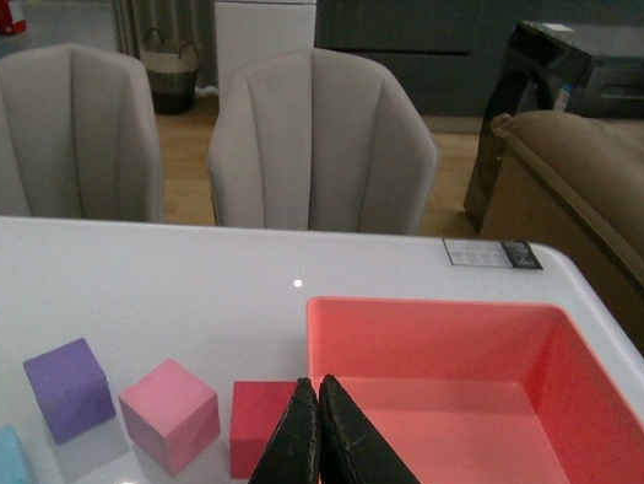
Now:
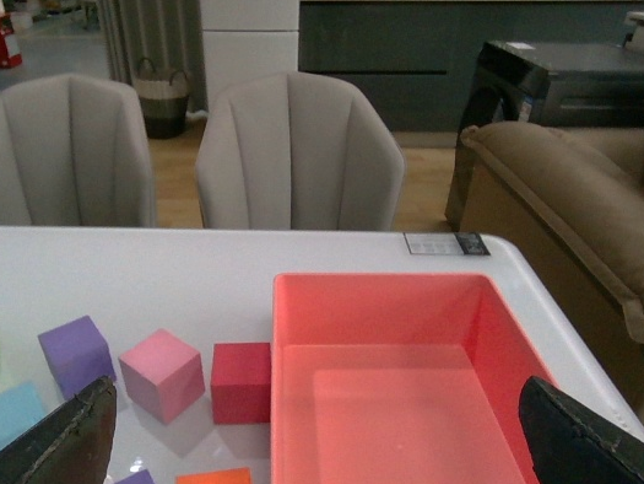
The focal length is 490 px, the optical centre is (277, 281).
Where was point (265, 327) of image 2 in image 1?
[290, 355]
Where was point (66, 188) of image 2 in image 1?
[66, 172]
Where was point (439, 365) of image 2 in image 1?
[495, 406]
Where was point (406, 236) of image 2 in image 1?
[446, 243]
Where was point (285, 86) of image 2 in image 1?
[308, 65]
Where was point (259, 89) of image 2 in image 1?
[281, 67]
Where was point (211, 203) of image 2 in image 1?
[224, 194]
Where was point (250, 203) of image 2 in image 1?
[266, 196]
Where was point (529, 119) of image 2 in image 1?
[566, 109]
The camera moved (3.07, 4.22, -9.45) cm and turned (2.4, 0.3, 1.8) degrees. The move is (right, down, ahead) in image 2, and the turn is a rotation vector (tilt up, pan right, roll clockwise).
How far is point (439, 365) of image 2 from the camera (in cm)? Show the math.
Match in image 1: (495, 406)
Lens distortion: small
Corrected for the turn = (495, 406) rotated by (-2.4, -0.3, -1.8) degrees = (499, 421)
Disparity in x = 499 - 439 = 60 px
Pixels from centre = 499 - 277 = 222 px
Depth = (focal length * move right - pixels from centre * move ahead) / disparity = (490 * 3.07 - 222 * (-9.45)) / 60 = (1504.3 - (-2097.9)) / 60 = 3602.2 / 60 = 60.0 cm
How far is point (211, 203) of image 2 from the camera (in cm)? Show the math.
Match in image 1: (224, 194)
Lens distortion: small
Corrected for the turn = (224, 194) rotated by (-2.4, -0.3, -1.8) degrees = (219, 217)
Disparity in y = 217 - 203 = 14 px
Pixels from centre = 217 - 281 = -64 px
Depth = (focal length * move down - pixels from centre * move ahead) / disparity = (490 * 4.22 - (-64) * (-9.45)) / 14 = (2067.8 - 604.8) / 14 = 1463 / 14 = 104.5 cm
